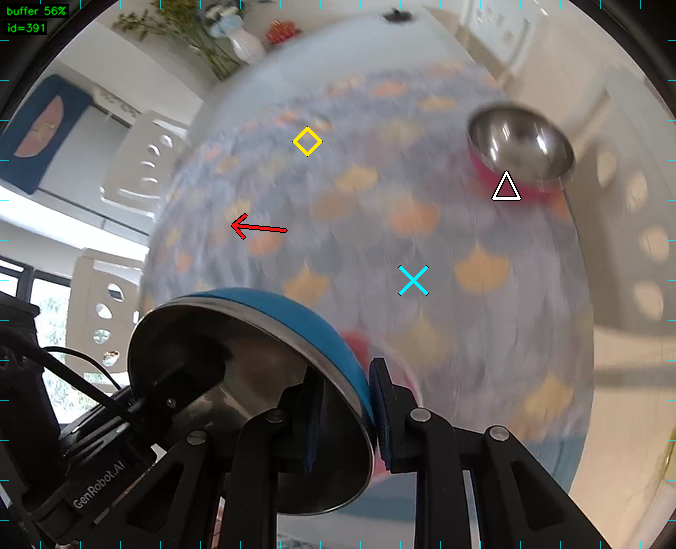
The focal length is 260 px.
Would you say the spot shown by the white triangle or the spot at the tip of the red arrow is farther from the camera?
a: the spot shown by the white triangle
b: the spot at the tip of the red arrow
b
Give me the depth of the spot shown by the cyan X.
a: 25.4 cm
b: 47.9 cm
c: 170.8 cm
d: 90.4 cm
a
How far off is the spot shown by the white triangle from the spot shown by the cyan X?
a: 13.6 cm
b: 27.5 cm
a
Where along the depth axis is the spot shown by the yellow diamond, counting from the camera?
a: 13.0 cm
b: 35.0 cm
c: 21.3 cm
b
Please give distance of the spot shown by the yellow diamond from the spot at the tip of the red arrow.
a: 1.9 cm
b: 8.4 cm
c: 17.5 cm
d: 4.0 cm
c
